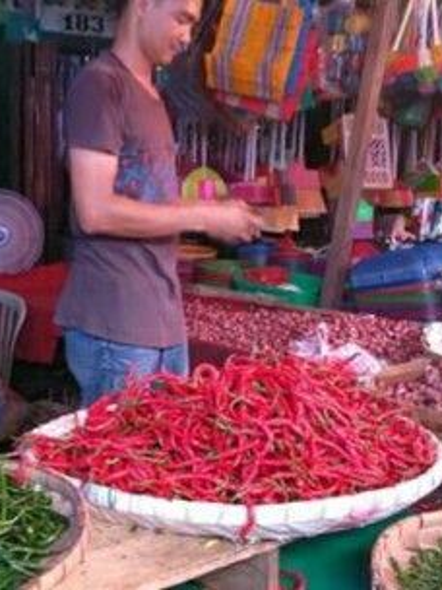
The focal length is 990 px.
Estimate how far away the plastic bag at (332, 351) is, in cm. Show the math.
Opposite edges: (300, 337), (386, 367)
True size: about 30.6 cm
Size in the image = sqrt((386 - 300)^2 + (367 - 337)^2) = 91 px
Distance = focal length * true size / size in the image = 990 * 30.6 / 91 = 332.9 cm
